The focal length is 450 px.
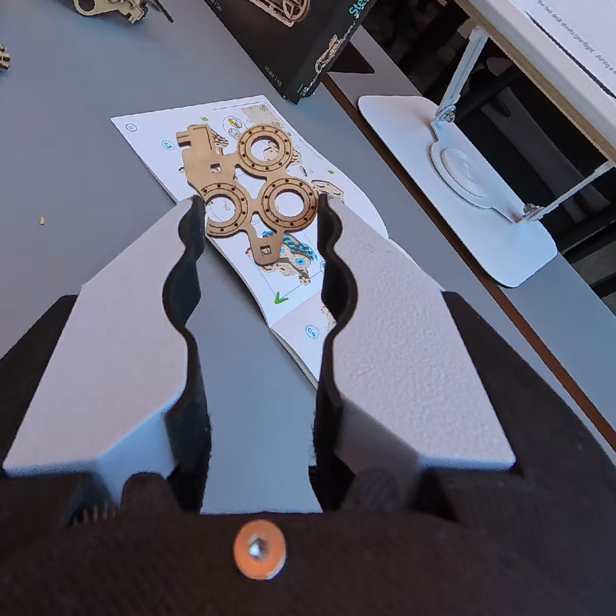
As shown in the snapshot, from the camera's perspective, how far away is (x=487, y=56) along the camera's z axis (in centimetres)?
138.5

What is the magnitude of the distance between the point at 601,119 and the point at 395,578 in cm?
32.6

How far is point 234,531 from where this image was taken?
0.056m

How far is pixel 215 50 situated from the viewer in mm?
329

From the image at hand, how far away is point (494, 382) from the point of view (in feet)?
0.263

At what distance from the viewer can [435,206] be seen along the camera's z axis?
39.0cm

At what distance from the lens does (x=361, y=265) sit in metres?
0.102

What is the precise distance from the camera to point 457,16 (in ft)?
5.740

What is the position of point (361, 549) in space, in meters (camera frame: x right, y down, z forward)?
(0.005, 0.026, 0.056)

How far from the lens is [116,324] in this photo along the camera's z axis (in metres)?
0.084

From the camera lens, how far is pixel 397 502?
0.064 metres

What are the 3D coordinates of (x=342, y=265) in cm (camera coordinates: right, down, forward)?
(0.7, -1.1, 10.2)

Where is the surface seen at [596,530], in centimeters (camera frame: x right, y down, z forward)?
(3.5, 2.6, 6.4)
